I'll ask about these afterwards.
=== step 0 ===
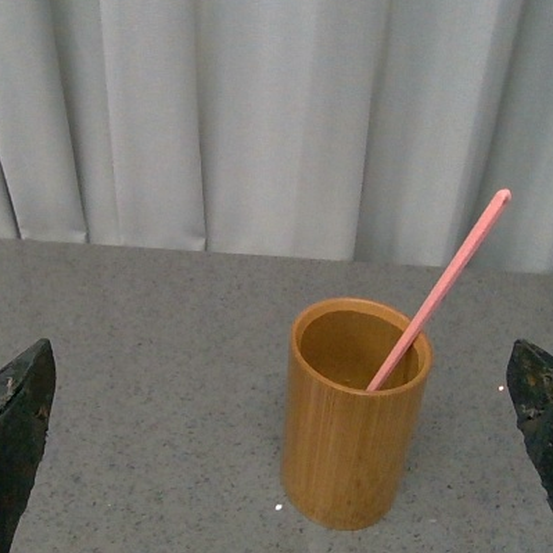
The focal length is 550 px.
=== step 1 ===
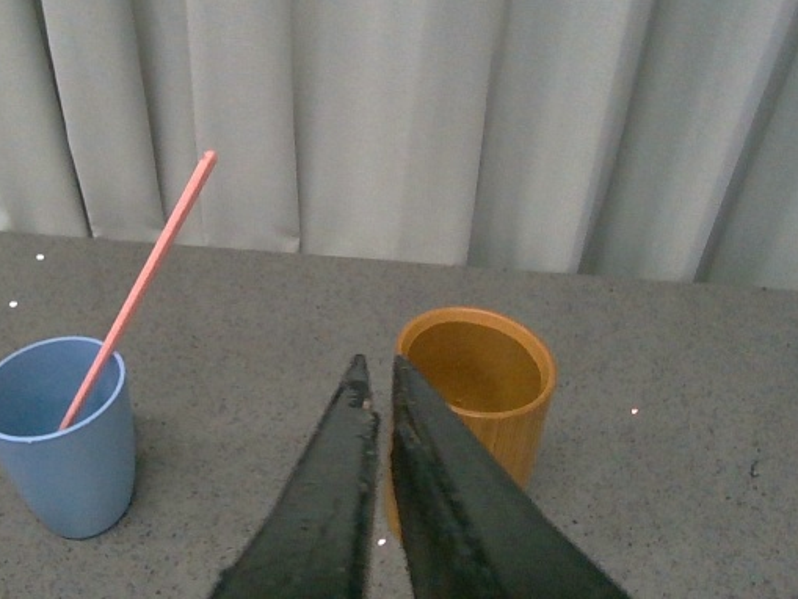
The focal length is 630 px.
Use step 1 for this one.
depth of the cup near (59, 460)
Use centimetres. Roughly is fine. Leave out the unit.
32
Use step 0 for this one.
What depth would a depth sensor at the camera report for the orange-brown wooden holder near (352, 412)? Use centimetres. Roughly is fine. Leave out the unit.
30
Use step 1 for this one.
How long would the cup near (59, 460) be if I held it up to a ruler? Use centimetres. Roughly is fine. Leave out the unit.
12
